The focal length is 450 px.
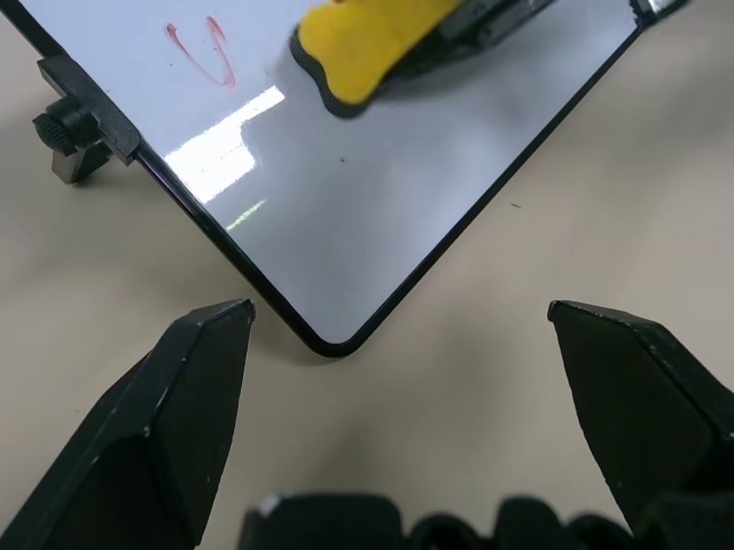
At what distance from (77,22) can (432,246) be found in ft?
0.407

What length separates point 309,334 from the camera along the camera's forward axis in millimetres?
134

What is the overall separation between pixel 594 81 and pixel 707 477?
0.211 m

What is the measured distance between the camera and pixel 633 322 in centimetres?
7.8

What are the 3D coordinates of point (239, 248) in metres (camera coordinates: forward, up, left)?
(0.131, 0.008, 0.037)

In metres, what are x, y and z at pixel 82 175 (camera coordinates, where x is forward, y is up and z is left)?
(0.173, 0.039, 0.110)

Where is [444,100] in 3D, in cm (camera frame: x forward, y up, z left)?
(17.0, 6.7, -2.9)

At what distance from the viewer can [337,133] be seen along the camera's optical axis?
15.1 cm

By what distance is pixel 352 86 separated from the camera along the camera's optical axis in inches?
5.91

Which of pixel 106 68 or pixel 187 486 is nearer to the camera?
pixel 187 486

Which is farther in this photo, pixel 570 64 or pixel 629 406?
pixel 570 64

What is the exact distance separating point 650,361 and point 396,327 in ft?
0.295

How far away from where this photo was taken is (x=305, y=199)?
0.142 m

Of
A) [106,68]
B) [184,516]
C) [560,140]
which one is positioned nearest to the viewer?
[184,516]

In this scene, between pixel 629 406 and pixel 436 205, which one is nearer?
pixel 629 406

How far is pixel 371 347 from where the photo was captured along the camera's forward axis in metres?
0.148

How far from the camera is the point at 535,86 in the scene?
0.194 metres

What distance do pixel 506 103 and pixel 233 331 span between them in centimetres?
15.1

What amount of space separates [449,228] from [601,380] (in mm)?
90

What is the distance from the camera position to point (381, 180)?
0.155m

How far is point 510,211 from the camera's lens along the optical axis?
0.182 m

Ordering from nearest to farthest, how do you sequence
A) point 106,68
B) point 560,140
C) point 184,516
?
point 184,516 < point 106,68 < point 560,140

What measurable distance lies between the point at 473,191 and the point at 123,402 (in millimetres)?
142
